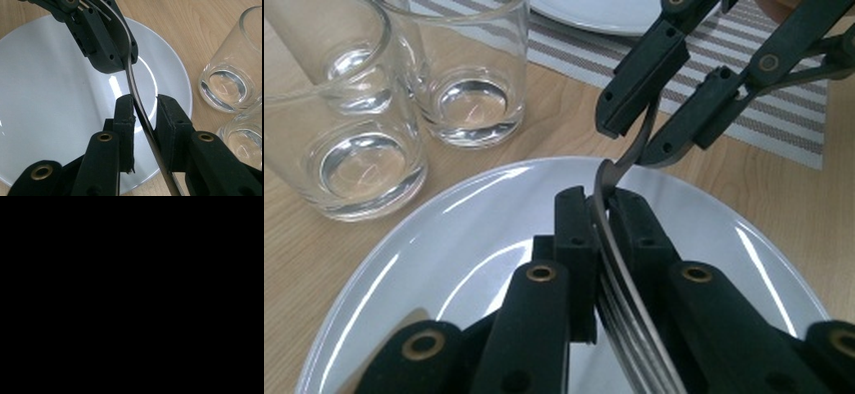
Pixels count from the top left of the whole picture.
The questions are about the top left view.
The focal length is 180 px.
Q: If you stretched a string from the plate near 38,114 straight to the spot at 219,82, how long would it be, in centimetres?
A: 17.5
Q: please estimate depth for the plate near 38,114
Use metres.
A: 0.163
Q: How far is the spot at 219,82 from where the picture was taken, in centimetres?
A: 17.6
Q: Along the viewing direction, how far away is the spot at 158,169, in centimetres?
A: 13.6
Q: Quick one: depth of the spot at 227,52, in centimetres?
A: 15.7
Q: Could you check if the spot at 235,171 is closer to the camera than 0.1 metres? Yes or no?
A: yes
